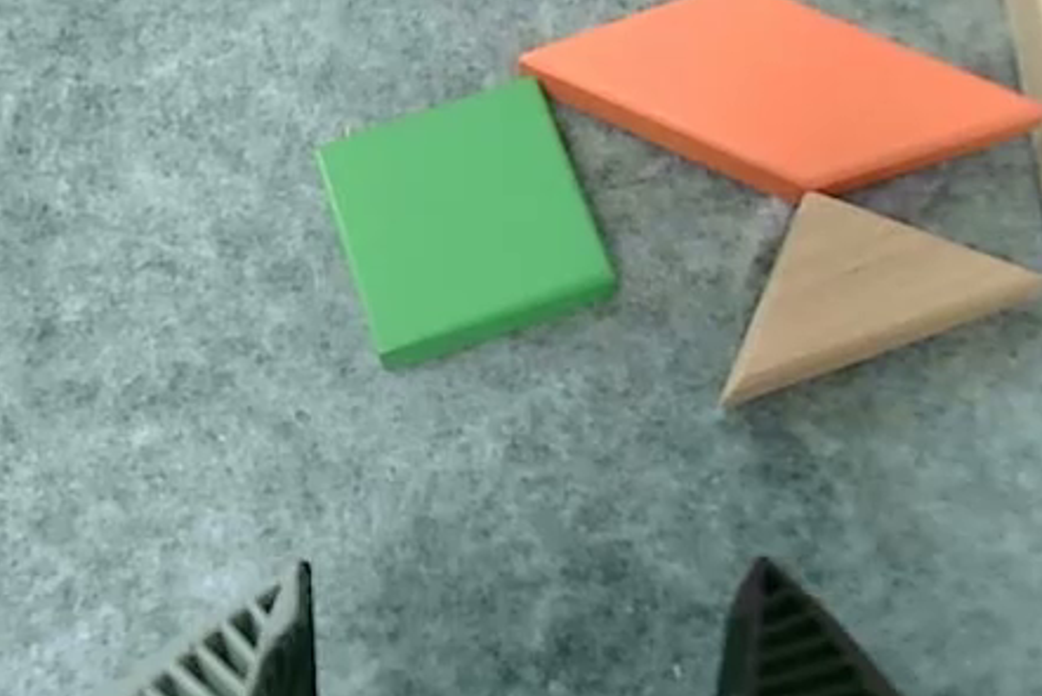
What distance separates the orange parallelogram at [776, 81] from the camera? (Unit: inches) About 5.8in.
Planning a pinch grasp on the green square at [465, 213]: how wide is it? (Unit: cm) Somewhere near 3.2cm.
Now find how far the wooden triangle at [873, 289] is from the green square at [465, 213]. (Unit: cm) Roughly 5.3cm in a straight line.
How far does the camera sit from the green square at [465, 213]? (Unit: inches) Depth: 5.7in.
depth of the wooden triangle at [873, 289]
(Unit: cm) 13.7cm.
